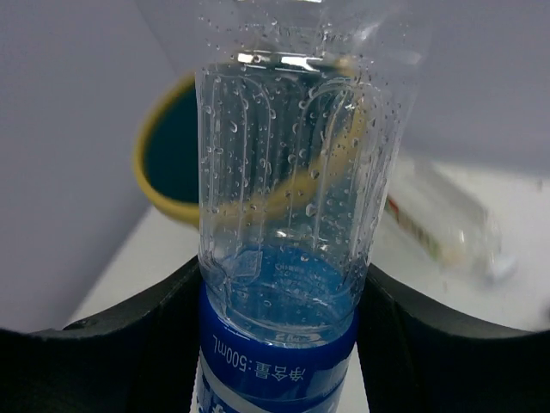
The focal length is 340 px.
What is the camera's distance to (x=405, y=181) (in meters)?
0.482

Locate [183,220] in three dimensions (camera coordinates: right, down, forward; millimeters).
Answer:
(-87, 8, 300)

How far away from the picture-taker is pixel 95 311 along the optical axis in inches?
23.75

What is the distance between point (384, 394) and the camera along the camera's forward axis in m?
0.093

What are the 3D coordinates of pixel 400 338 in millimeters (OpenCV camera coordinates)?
(28, 30, 79)

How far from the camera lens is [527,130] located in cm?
47.7

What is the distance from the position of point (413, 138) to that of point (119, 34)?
562 millimetres

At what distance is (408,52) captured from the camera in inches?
17.99

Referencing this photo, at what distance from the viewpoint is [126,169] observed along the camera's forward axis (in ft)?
2.255

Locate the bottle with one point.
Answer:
(284,259)

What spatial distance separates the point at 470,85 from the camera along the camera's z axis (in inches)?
18.20

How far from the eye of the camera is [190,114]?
16.55 inches

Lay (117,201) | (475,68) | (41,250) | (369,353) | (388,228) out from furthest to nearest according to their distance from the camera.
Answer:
(117,201) > (41,250) > (388,228) > (475,68) > (369,353)

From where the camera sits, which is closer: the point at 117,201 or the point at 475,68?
the point at 475,68

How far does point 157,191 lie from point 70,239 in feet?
1.316

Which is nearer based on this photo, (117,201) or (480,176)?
(480,176)

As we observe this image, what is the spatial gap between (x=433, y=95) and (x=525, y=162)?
0.181 meters

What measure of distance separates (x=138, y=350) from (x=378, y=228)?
0.498 m
